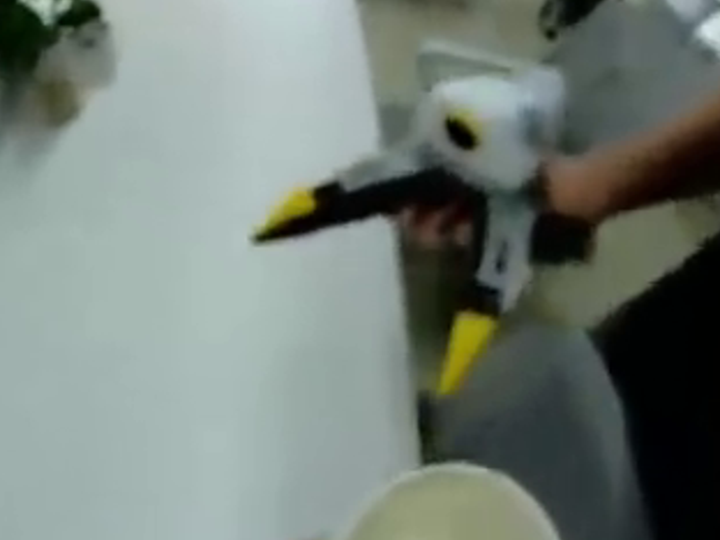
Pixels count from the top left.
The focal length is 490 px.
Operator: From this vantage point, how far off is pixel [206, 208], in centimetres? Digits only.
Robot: 50.5
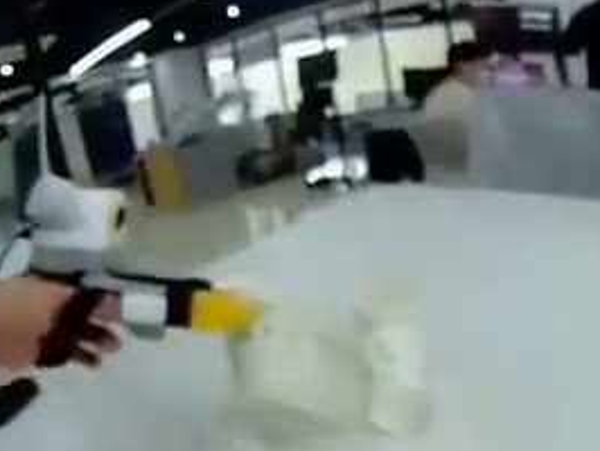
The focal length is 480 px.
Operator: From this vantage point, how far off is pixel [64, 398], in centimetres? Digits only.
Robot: 54.3
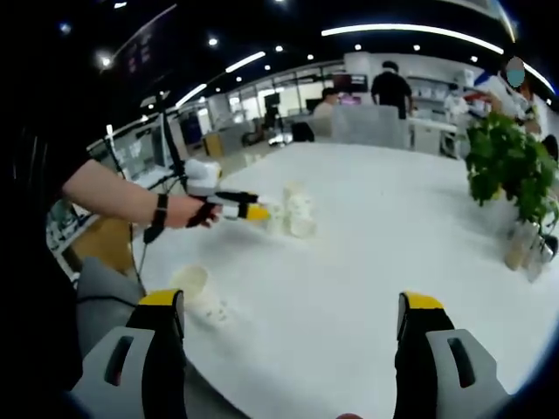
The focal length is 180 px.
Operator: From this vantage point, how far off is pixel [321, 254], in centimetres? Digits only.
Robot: 35.8
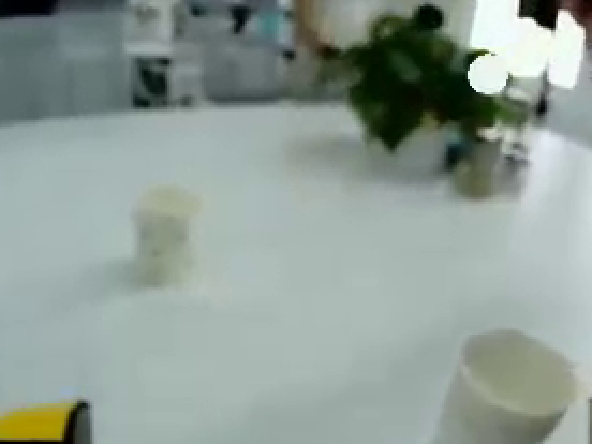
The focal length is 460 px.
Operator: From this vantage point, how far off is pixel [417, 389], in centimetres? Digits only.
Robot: 34.6
